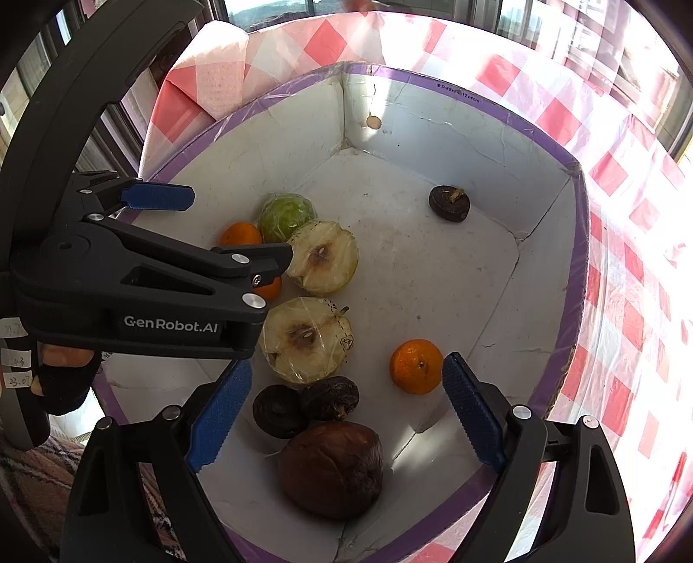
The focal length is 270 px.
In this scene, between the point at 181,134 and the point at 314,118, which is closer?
the point at 181,134

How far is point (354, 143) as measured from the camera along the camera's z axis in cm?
28.9

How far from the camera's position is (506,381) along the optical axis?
0.118 meters

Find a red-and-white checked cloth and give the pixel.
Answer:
(628,243)

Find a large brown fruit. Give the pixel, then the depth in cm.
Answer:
[331, 468], 11.8 cm

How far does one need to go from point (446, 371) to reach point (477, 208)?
20.9cm

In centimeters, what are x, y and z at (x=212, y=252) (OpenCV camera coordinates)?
(-4.8, -1.3, 8.5)

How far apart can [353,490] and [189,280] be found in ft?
0.427

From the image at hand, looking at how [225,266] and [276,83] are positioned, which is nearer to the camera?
[225,266]

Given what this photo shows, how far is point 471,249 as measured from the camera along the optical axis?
0.234 meters

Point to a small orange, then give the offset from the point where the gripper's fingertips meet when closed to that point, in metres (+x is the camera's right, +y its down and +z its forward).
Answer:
(415, 366), offset (0.043, 0.015, 0.036)

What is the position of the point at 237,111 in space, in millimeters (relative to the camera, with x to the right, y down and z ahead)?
(-90, -143, 168)

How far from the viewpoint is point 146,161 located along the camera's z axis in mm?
145

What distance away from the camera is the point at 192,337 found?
6.4 centimetres

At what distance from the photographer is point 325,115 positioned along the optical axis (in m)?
0.239

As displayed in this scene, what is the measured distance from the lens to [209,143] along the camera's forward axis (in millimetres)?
168

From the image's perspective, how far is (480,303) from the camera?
0.213 meters

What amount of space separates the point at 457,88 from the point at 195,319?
25.0 centimetres

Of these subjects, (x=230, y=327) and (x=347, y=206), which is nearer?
(x=230, y=327)

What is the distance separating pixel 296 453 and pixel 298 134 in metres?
0.269
